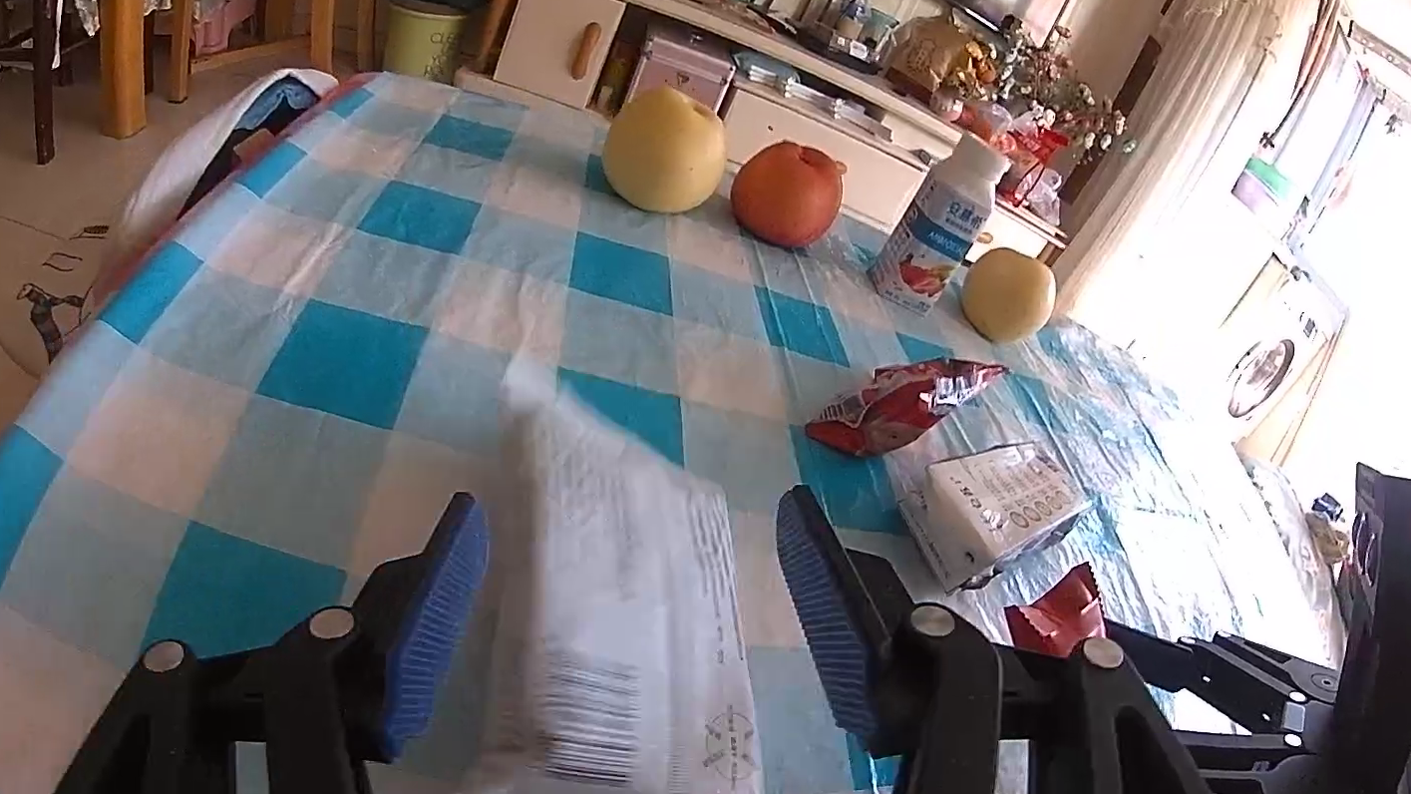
**Question:** Suppose the lens is sharp at the distance of the yellow fruit seen at column 666, row 139. Is the white plastic packet seen at column 621, row 733 blurry from being in front of the focus or behind the focus?
**Answer:** in front of the focus

**Question:** If someone viewed this photo upside down, would the yellow fruit seen at column 666, row 139 look lower than the white plastic packet seen at column 621, row 733 to them?
**Answer:** yes

**Question:** To get the yellow fruit seen at column 666, row 139 sharp after focusing on the white plastic packet seen at column 621, row 733, would the focus have to move closer in?
**Answer:** no

